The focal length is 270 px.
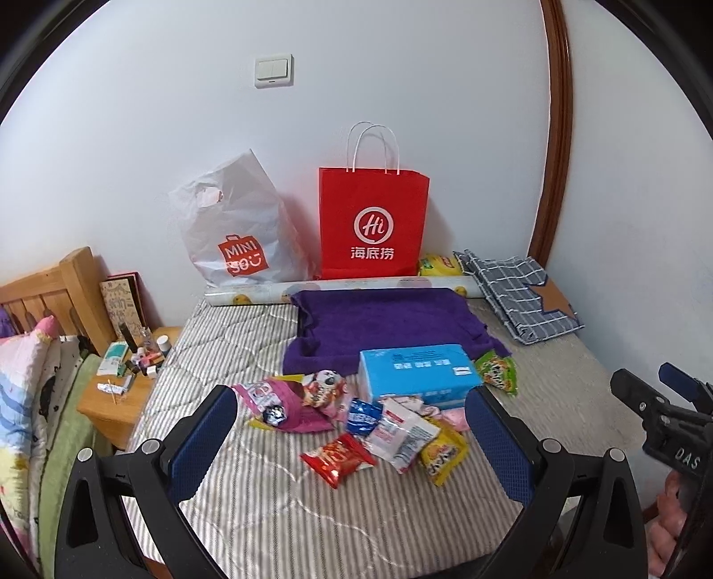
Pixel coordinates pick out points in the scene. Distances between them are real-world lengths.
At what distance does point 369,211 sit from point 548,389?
0.496 metres

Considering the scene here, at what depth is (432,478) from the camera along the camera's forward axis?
263mm

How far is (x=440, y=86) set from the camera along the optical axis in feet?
1.560

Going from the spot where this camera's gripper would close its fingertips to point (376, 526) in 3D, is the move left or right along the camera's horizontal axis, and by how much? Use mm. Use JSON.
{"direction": "right", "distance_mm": 26}

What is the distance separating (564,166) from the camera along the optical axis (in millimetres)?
548

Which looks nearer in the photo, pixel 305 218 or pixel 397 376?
pixel 397 376

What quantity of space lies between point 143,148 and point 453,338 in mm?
872

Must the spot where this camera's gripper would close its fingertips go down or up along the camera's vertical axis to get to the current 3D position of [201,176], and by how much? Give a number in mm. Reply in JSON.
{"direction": "up", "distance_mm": 275}

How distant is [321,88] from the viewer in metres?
0.464

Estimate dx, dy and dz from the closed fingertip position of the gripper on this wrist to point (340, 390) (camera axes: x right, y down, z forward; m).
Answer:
(-0.014, 0.066, 0.202)

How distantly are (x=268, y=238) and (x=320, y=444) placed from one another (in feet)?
1.291

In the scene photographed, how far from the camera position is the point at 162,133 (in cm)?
45.4

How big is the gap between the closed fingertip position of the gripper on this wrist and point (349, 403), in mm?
224

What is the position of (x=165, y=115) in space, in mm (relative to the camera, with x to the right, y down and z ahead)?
(-460, -481, 427)

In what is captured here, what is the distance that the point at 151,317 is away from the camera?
29.23 inches

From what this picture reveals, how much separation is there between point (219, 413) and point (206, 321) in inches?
19.48

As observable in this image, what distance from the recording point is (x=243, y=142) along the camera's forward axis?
51.8 centimetres

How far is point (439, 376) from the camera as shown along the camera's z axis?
1.106ft

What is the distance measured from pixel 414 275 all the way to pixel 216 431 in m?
0.605

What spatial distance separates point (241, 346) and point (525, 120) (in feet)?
3.029

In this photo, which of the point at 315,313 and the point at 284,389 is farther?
the point at 315,313

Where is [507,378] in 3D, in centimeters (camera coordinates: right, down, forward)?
(23.8, 10.6, 36.3)

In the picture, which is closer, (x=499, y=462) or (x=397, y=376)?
(x=499, y=462)

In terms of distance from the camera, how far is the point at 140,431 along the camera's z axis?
0.916 feet

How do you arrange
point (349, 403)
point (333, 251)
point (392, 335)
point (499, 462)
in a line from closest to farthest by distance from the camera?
point (499, 462) < point (349, 403) < point (392, 335) < point (333, 251)

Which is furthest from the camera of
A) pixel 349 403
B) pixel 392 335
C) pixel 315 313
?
pixel 315 313

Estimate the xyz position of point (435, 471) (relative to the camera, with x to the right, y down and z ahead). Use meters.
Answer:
(0.095, 0.183, 0.262)
